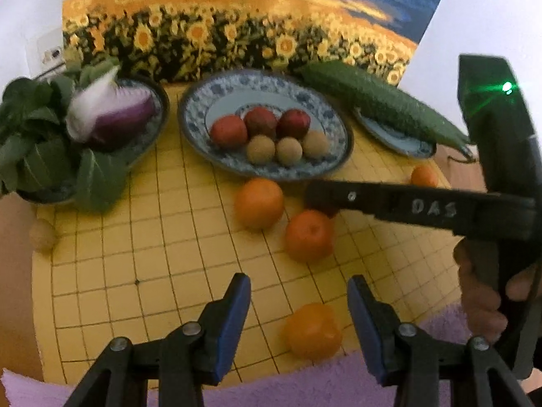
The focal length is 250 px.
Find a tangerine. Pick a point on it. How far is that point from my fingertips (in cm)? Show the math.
Where the fingertips would meet: at (295, 280), depth ~ 13.1 cm
Tangerine: at (260, 198), depth ~ 16.2 cm
Forward = object depth - fingertip depth = 16.2 - 13.1 = 3.1 cm
Right of the fingertips ~ -2.3 cm
Down from the fingertips ~ -4.5 cm
Total distance = sqrt(forward**2 + right**2 + down**2) = sqrt(3.1**2 + (-2.3)**2 + (-4.5)**2) = 5.9 cm
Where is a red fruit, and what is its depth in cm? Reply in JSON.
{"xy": [294, 122], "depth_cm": 21.2}
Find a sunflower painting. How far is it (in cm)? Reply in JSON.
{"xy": [246, 8], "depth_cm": 20.7}
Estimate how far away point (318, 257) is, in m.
0.17
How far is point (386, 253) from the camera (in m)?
0.21
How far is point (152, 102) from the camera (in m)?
0.16
